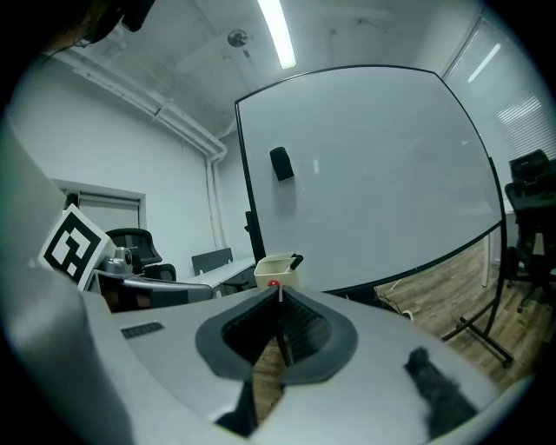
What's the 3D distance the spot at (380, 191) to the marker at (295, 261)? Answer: Straight line: 31.8 cm.
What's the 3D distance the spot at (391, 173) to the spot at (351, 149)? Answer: Straight line: 14.4 cm.
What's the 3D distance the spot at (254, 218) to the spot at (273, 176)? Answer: Straight line: 15.4 cm.
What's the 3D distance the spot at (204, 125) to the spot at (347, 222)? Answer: Straight line: 298.6 cm.
